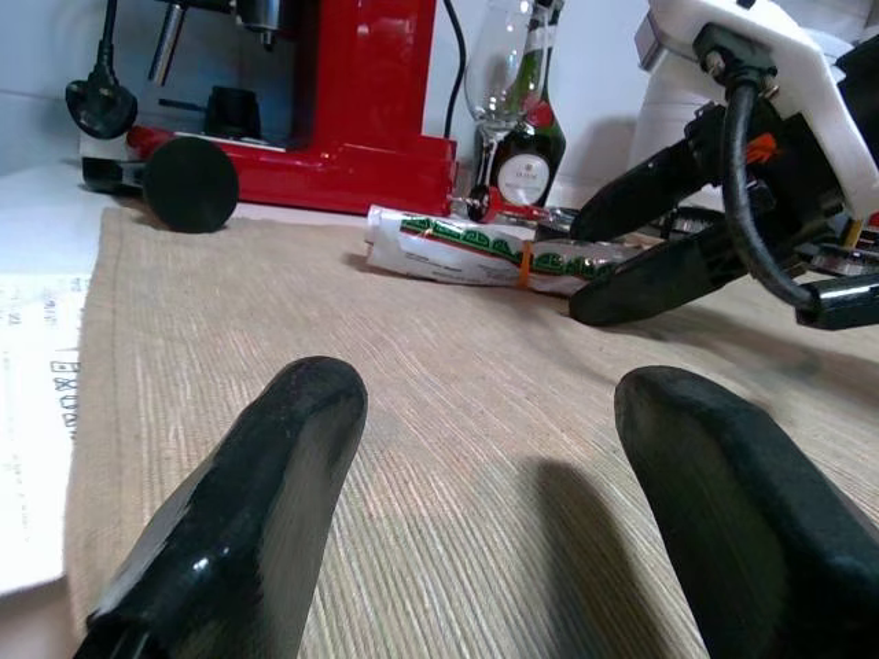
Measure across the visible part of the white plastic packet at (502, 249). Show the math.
Physical span ≈ 2.8 cm
Edges: (497, 284), (506, 227)
Apparent span = √((506 - 497)² + (284 - 227)²) = 58 px
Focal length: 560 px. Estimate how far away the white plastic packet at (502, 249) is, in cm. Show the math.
Distance = focal length · physical span / apparent span = 560 · 2.8 / 58 = 27.0 cm
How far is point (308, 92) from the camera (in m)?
0.436
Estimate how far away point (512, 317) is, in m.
0.229
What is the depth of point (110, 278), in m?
0.196
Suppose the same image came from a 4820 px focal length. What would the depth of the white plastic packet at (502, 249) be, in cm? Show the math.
Distance = focal length · physical span / apparent span = 4820 · 2.8 / 58 = 232.7 cm
